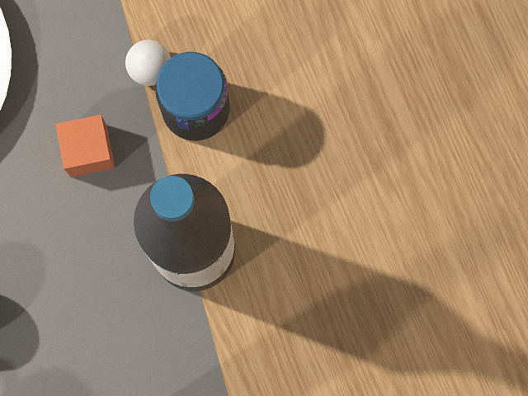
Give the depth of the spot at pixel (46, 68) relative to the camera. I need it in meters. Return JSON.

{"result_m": 1.24}

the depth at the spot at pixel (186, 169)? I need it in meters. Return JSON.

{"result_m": 1.23}

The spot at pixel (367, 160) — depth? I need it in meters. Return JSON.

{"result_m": 1.23}

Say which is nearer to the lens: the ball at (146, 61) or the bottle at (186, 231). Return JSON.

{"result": "bottle"}

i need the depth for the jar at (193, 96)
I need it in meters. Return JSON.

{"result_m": 1.14}

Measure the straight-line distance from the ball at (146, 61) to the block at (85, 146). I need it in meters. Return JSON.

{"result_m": 0.10}

